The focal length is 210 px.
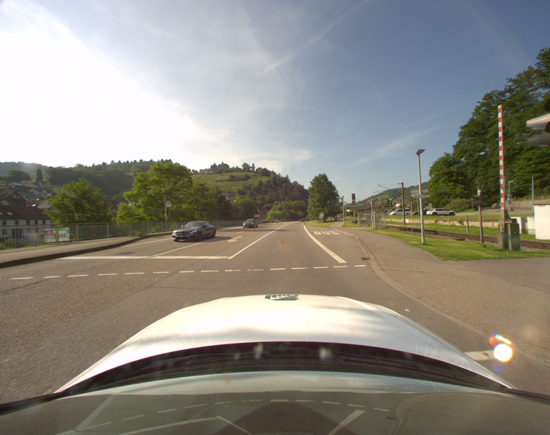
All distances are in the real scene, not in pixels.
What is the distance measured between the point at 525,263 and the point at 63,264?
15708 millimetres

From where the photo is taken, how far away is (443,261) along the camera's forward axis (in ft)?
22.8

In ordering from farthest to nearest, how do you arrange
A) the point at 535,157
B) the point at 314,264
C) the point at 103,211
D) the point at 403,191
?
the point at 535,157, the point at 403,191, the point at 103,211, the point at 314,264

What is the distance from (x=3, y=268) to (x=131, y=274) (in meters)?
5.23

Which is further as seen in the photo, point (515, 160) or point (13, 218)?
point (13, 218)

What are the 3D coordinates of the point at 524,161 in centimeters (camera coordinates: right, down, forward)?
(5367, -1189, 4497)

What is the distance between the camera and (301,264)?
6.78 metres

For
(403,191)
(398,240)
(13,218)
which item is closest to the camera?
(398,240)

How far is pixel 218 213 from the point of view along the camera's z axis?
150 ft

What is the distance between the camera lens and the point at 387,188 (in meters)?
36.3

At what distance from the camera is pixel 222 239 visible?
16.2 m

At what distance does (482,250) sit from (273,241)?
34.3 feet

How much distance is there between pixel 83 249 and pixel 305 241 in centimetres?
1201

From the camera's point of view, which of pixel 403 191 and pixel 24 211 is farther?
pixel 24 211

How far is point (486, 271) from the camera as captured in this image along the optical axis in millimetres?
5615

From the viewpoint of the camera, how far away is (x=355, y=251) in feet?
30.7

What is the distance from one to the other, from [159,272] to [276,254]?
440cm

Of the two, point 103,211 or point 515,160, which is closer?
point 103,211

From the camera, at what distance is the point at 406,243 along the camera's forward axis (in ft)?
35.1

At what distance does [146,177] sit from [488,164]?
8906cm

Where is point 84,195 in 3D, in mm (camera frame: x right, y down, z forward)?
(-18393, -1945, 19454)

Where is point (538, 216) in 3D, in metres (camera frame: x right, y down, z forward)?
(17.84, 0.02, 14.12)

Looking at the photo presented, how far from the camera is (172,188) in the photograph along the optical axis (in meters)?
27.8
